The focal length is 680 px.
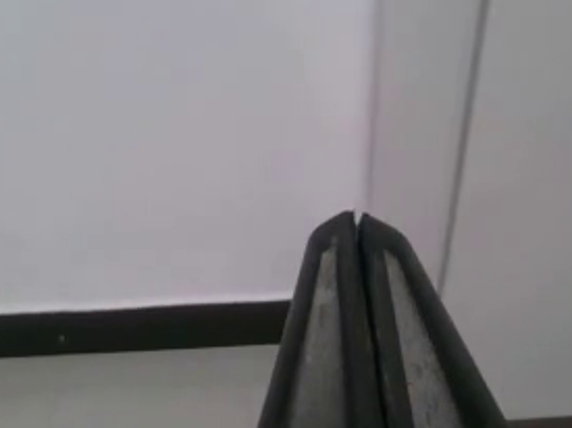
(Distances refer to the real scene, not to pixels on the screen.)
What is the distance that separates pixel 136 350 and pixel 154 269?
0.115 metres

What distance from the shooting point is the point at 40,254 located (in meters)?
0.772

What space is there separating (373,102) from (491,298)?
267mm

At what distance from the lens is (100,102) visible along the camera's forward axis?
69.2 centimetres

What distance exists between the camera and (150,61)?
67.6cm

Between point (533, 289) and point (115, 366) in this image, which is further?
point (115, 366)

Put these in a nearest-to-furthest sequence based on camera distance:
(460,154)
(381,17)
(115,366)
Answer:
(460,154) → (381,17) → (115,366)

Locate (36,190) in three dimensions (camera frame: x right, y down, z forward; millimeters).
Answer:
(-264, -25, 733)

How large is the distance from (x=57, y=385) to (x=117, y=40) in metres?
0.406

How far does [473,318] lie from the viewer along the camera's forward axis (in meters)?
0.532

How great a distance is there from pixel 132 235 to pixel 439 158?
1.316 ft

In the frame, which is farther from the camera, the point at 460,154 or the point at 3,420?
the point at 3,420

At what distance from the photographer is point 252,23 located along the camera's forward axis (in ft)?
2.178

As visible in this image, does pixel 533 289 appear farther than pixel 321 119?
No

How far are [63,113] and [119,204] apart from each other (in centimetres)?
11.3

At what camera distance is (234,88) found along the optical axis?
693 millimetres

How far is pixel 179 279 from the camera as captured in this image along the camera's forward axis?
800 mm

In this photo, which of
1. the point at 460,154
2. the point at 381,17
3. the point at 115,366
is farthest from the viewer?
the point at 115,366

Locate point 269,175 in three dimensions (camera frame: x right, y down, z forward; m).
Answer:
(-0.017, -0.041, 0.742)

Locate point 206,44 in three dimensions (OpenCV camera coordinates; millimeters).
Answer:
(-75, -162, 671)

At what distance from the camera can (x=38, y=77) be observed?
2.218 ft

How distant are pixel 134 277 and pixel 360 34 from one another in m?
0.372

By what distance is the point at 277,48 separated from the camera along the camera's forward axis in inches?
26.62
